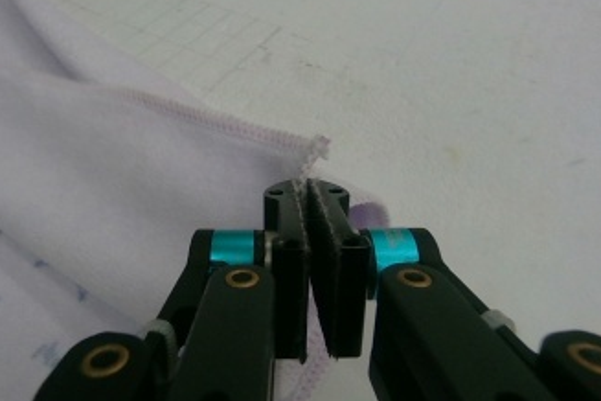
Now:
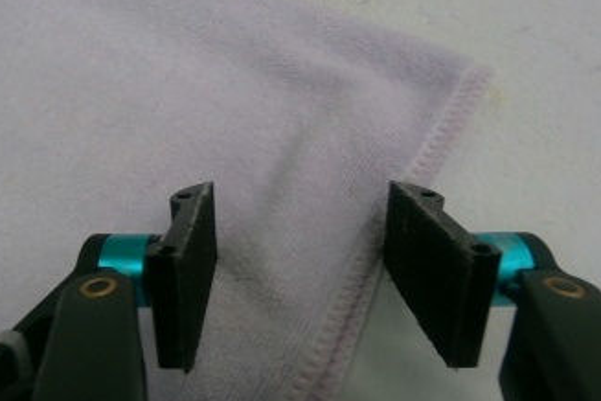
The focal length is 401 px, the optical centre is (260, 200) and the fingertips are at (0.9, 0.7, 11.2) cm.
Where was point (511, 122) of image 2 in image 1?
[465, 172]
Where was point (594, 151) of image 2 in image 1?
[521, 194]
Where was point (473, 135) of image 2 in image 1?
[438, 179]
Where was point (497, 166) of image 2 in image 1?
[454, 201]
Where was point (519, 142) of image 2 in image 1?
[469, 185]
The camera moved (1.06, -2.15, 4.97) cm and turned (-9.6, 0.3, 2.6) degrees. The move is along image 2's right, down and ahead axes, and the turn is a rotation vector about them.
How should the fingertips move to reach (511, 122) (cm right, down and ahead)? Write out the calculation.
In image 1: (465, 172)
Lens distortion: small
Without the rotation = (465, 172) rotated by (9.6, -0.3, -2.6) degrees = (465, 94)
Parallax in x = 465 − 511 = -46 px
Pixels from centre = 465 − 260 = 205 px
Depth = (focal length × move right − pixels from centre × move ahead) / parallax = (401 × 1.06 − 205 × 4.97) / (-46) = (425.06 − 1018.85) / (-46) = -593.79 / (-46) = 12.9 cm
Right of the camera = (x − centre x) × depth / focal length = (511 − 260) × 12.9 / 401 = 8.1 cm
Down from the camera = (y − centre y) × depth / focal length = (122 − 200) × 12.9 / 401 = -2.5 cm
From the fingertips = (right, down, depth) − fingertips = (8.1, -2.5, 12.9) − (0.9, 0.7, 11.2) = (7.2, -3.2, 1.7) cm
Between the fingers? no
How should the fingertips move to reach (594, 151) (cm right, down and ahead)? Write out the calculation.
In image 1: (521, 194)
Lens distortion: small
Without the rotation = (521, 194) rotated by (9.6, -0.3, -2.6) degrees = (521, 114)
Parallax in x = 521 − 594 = -73 px
Pixels from centre = 521 − 260 = 261 px
Depth = (focal length × move right − pixels from centre × move ahead) / parallax = (401 × 1.06 − 261 × 4.97) / (-73) = (425.06 − 1297.17) / (-73) = -872.11 / (-73) = 11.9 cm
Right of the camera = (x − centre x) × depth / focal length = (594 − 260) × 11.9 / 401 = 9.9 cm
Down from the camera = (y − centre y) × depth / focal length = (151 − 200) × 11.9 / 401 = -1.5 cm
From the fingertips = (right, down, depth) − fingertips = (9.9, -1.5, 11.9) − (0.9, 0.7, 11.2) = (9.0, -2.2, 0.7) cm
Between the fingers? no
